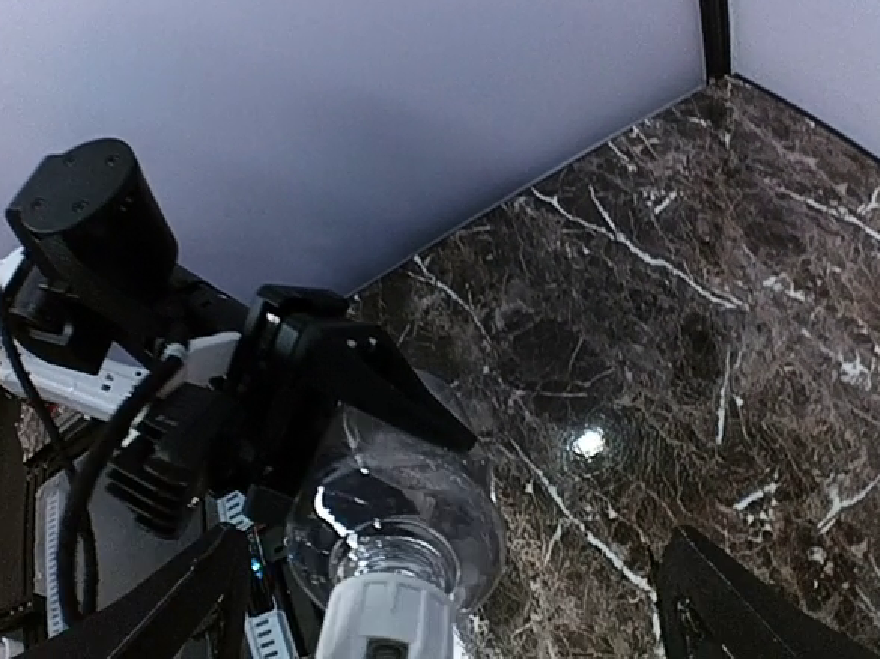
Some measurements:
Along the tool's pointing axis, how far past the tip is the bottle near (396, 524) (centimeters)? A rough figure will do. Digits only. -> 3
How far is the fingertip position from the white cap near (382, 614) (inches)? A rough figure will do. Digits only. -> 1
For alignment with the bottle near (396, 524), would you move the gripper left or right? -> left
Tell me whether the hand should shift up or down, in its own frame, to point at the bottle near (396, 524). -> down
